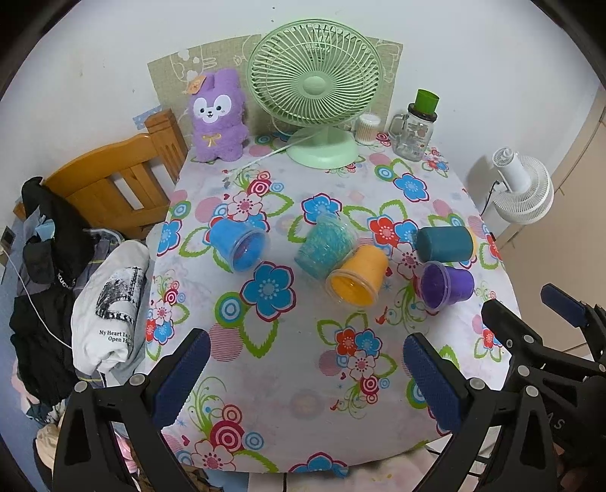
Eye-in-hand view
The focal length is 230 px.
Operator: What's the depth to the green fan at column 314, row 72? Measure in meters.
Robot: 0.255 m
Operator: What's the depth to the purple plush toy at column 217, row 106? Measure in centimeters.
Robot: 39.1 cm
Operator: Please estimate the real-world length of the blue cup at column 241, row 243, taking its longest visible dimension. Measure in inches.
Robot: 3.7 in
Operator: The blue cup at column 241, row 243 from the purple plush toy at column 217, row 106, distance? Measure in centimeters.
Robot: 32.2 cm
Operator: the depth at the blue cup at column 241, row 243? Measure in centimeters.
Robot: 35.0 cm
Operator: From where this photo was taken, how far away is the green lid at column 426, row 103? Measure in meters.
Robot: 0.370 m
